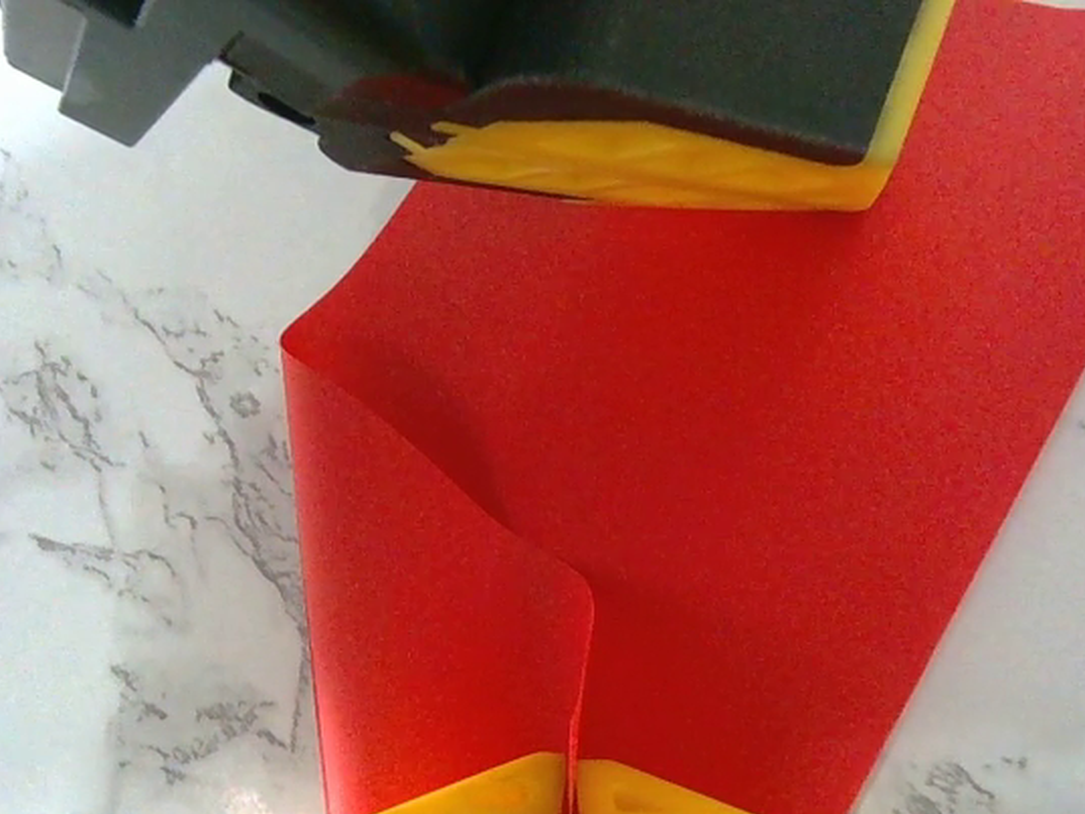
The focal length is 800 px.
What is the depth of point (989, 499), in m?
0.093
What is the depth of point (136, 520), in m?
0.124
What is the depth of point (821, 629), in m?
0.093
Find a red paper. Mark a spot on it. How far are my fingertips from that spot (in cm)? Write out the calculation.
Where the fingertips would meet: pixel (574, 798), depth ≈ 9.3 cm
Red paper: pixel (712, 455), depth ≈ 10.2 cm
Forward = object depth - fingertip depth = 10.2 - 9.3 = 0.9 cm
Right of the fingertips ≈ 1.8 cm
Down from the fingertips ≈ -4.1 cm
Distance = √(forward² + right² + down²) = √(0.9² + 1.8² + (-4.1)²) = 4.6 cm
